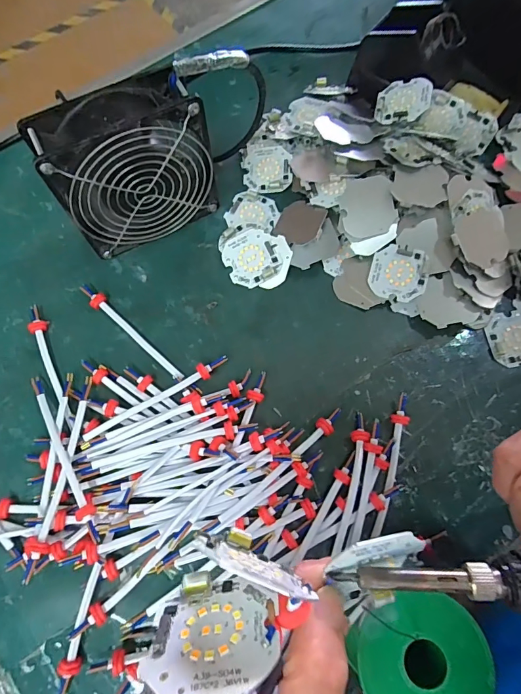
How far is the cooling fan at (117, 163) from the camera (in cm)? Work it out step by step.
Opposite edges: (45, 184), (204, 107)
Physical size: about 14.1 cm
Apparent size = sqrt((204 - 45)^2 + (184 - 107)^2) = 177 px
Focal length: about 400 px
Depth = focal length * physical size / apparent size = 400 * 14.1 / 177 = 31.9 cm
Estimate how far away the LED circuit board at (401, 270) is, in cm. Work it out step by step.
Opposite edges: (367, 277), (428, 276)
Physical size: about 5.1 cm
Apparent size = sqrt((428 - 367)^2 + (277 - 276)^2) = 61 px
Depth = focal length * physical size / apparent size = 400 * 5.1 / 61 = 33.4 cm
